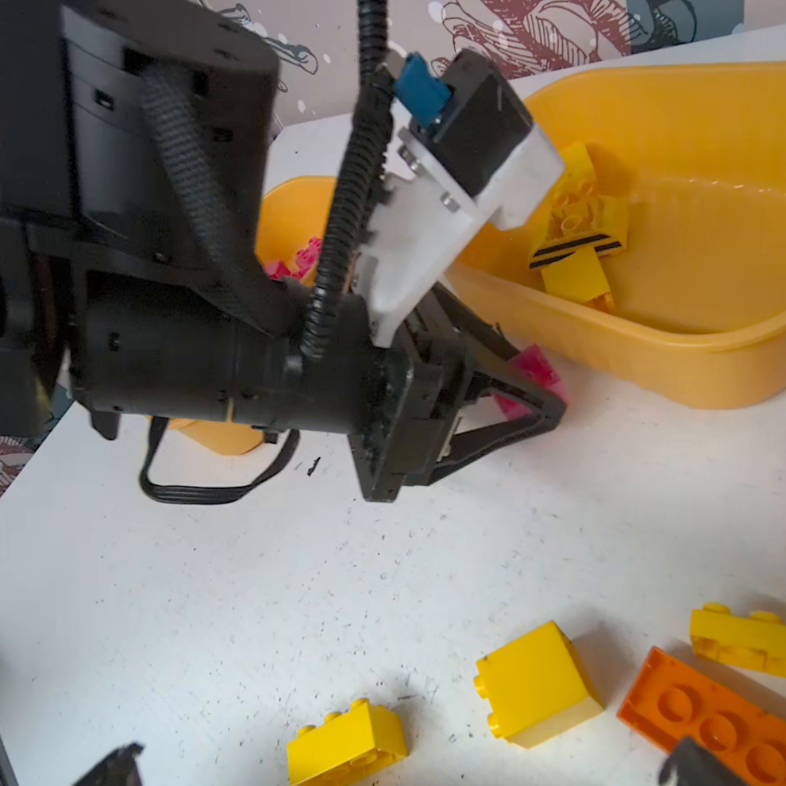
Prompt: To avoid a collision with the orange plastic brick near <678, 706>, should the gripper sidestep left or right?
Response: left

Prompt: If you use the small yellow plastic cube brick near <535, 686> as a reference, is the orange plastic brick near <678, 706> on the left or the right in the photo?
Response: right

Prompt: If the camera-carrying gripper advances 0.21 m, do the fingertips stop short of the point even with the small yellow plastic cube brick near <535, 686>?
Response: no

